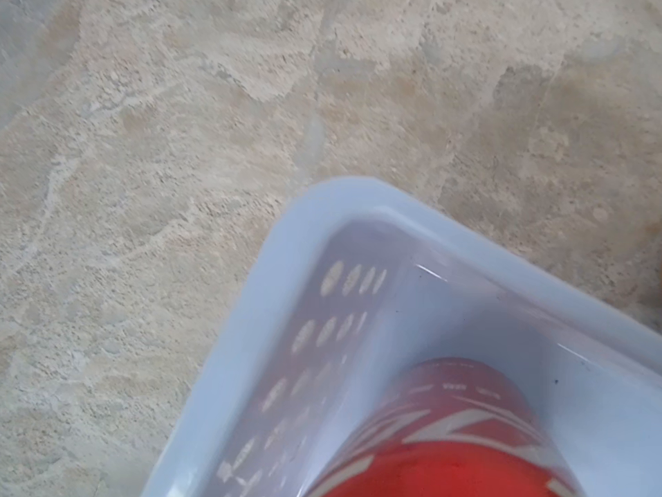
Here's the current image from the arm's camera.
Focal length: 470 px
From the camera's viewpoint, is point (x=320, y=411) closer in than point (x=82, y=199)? yes
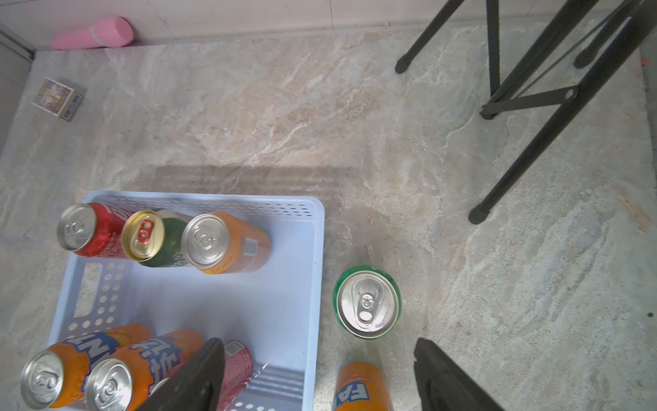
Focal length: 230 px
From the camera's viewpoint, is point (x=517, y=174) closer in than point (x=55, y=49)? yes
